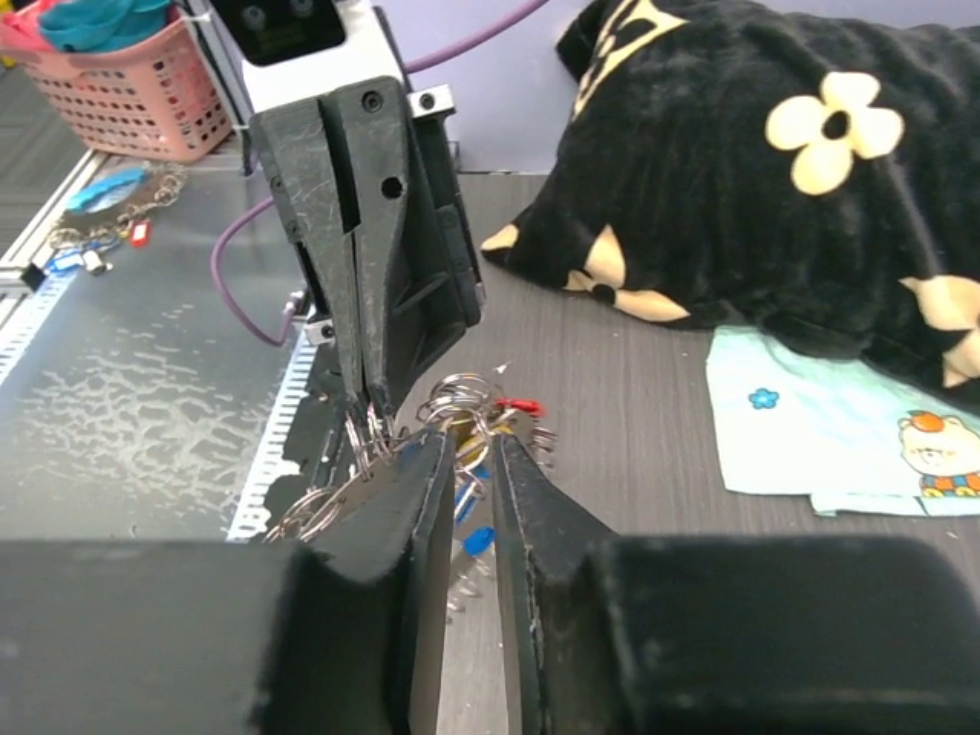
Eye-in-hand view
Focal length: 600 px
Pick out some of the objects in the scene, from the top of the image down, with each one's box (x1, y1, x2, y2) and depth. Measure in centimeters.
- black floral pillow: [482, 0, 980, 410], 49.9 cm
- pink plastic basket: [0, 15, 231, 164], 79.5 cm
- teal plastic item: [66, 167, 149, 214], 85.6 cm
- white cartoon cloth: [707, 328, 980, 516], 54.0 cm

